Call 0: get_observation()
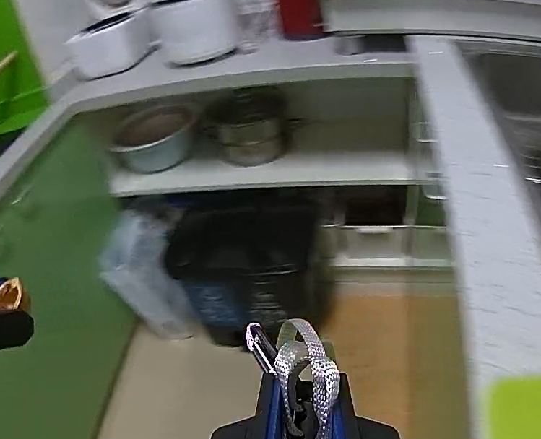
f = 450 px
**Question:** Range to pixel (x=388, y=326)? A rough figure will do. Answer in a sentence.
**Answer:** It's roughly 1.3 m from the lens.

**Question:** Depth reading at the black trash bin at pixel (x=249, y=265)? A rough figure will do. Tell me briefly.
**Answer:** Maybe 1.1 m.

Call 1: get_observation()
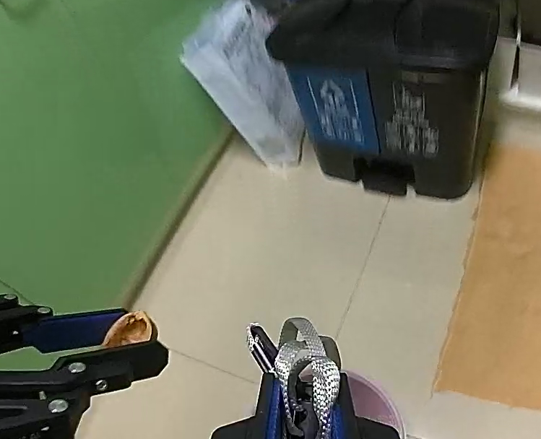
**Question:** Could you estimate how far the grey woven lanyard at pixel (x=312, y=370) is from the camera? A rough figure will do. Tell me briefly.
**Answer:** Roughly 0.1 m.

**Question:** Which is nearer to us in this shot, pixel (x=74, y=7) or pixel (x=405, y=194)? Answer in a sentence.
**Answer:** The nearer one is pixel (x=74, y=7).

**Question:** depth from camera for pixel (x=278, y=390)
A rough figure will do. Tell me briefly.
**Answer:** Maybe 0.1 m.

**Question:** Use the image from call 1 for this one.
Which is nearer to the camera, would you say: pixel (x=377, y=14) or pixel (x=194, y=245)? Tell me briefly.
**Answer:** Pixel (x=377, y=14).

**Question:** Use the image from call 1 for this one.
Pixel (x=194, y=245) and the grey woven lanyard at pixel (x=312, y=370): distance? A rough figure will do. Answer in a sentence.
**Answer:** The distance is about 0.9 m.

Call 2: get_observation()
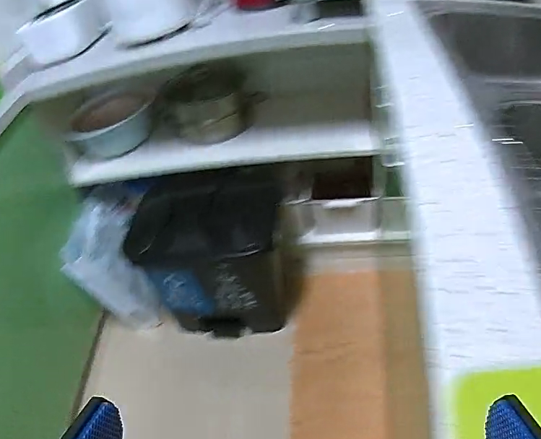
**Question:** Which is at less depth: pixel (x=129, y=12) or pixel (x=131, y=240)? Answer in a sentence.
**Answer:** It looks like pixel (x=129, y=12) is nearer.

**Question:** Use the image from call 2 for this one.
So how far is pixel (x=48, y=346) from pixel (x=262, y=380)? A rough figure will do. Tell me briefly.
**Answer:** roughly 0.6 m

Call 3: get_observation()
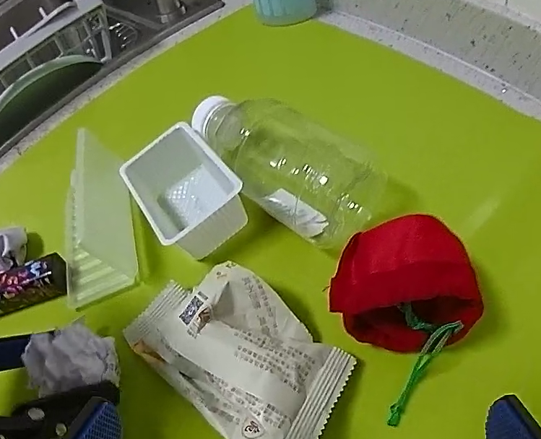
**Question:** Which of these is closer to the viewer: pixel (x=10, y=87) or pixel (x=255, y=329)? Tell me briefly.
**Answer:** Pixel (x=255, y=329).

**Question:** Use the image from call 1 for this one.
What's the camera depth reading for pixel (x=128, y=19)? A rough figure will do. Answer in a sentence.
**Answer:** It's 0.8 m away.

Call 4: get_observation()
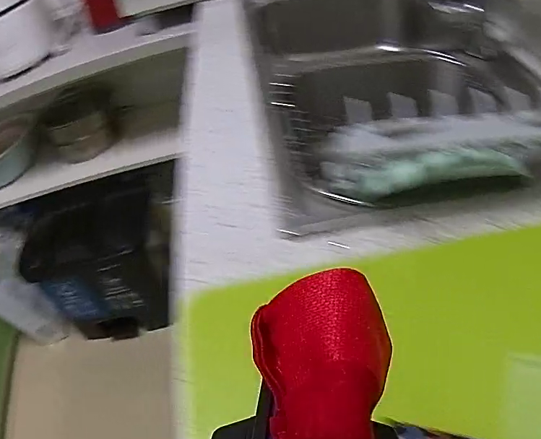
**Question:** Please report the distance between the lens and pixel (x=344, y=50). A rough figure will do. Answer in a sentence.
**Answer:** It's roughly 1.0 m from the lens.

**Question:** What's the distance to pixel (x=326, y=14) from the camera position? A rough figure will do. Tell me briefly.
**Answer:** Somewhere near 0.9 m.

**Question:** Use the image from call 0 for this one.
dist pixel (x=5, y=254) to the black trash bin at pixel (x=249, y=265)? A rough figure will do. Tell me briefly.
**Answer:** Around 0.6 m.

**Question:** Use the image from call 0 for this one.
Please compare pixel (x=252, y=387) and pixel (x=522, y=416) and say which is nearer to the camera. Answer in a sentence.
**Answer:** The closer one is pixel (x=522, y=416).

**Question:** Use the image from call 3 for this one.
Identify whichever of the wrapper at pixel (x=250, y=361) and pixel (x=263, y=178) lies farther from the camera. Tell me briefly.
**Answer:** Farther: pixel (x=263, y=178)

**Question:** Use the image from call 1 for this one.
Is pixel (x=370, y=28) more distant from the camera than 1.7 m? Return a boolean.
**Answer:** false

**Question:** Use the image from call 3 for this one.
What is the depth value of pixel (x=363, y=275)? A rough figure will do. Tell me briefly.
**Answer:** Roughly 0.2 m.

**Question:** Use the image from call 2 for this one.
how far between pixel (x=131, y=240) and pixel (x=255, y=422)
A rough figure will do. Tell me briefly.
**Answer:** Close to 0.6 m.

